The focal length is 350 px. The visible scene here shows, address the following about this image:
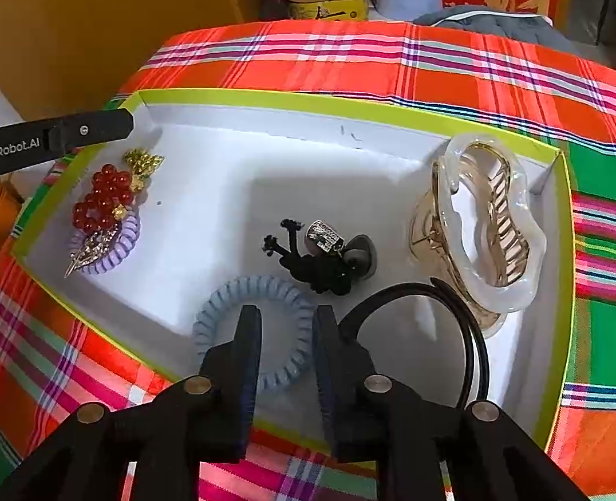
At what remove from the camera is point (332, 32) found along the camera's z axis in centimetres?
26.8

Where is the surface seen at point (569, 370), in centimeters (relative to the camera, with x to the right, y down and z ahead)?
(11.8, 5.5, 11.9)

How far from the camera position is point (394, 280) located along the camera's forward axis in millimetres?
153

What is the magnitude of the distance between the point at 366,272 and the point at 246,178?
0.303ft

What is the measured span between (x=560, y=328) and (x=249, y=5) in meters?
0.745

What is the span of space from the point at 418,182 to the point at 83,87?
894 mm

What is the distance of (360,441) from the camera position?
68 millimetres

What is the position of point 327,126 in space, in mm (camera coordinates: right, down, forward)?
(11, -69, 190)

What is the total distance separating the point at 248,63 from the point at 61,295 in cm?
22.9

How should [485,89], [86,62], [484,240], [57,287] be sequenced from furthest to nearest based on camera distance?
[86,62] > [485,89] > [57,287] > [484,240]

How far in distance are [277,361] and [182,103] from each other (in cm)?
17.9

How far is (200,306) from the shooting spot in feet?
0.527

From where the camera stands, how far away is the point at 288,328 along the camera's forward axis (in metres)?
0.148

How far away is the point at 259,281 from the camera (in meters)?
0.155

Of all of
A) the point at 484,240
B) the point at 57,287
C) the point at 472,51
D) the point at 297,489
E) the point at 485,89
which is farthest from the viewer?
the point at 472,51

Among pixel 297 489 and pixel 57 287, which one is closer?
pixel 297 489

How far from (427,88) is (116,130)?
202 millimetres

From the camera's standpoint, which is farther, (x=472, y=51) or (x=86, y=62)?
(x=86, y=62)

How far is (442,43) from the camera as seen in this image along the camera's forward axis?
23.9 centimetres

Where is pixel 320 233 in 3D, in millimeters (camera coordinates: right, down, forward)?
(5, -7, 149)

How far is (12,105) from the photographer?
0.729 metres

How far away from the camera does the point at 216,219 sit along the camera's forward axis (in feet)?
0.605

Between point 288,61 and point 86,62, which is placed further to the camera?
point 86,62
